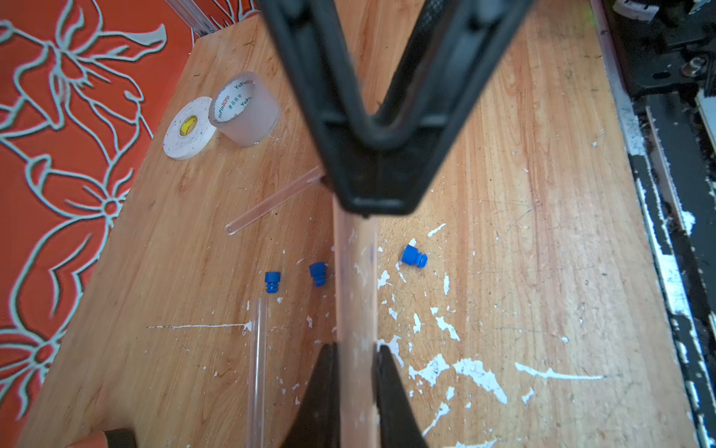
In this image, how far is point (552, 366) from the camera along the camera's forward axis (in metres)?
0.175

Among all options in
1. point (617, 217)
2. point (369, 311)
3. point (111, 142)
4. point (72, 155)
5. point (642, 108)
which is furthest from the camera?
point (111, 142)

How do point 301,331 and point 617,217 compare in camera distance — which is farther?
point 301,331

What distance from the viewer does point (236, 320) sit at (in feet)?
0.931

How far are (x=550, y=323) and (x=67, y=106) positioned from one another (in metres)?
0.726

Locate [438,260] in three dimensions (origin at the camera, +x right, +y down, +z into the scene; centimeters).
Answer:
(6.8, 3.6, 22.6)

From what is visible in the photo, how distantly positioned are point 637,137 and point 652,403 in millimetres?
181

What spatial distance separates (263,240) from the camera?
1.012 feet

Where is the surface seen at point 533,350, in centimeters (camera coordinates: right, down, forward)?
(12.3, 9.1, 18.1)

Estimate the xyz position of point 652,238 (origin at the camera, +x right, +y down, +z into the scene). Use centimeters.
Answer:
(20.7, 1.5, 17.9)

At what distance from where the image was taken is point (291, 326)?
0.256 metres

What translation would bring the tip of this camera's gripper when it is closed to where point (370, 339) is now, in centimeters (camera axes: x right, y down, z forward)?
(0.3, -0.9, -0.4)

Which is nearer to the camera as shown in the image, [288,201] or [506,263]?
[506,263]

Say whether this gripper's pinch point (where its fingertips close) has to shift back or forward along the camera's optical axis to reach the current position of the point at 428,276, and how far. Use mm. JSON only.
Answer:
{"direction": "forward", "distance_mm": 129}

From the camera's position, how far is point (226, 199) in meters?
0.361

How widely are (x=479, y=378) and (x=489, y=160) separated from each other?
6.88 inches

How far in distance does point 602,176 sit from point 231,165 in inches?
17.20

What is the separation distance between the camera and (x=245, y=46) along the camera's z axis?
0.497 m

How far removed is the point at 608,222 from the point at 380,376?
0.218 m

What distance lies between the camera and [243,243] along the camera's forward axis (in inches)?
12.56

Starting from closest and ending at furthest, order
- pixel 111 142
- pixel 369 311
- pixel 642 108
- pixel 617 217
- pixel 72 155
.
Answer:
1. pixel 369 311
2. pixel 617 217
3. pixel 642 108
4. pixel 72 155
5. pixel 111 142

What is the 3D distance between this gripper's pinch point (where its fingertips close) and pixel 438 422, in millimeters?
143

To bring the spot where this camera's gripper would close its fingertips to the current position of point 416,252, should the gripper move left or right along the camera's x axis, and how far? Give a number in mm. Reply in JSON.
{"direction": "right", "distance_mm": 48}

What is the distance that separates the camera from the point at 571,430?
16.1cm

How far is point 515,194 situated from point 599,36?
17.6cm

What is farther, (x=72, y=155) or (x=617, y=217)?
(x=72, y=155)

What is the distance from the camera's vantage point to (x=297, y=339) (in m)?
0.249
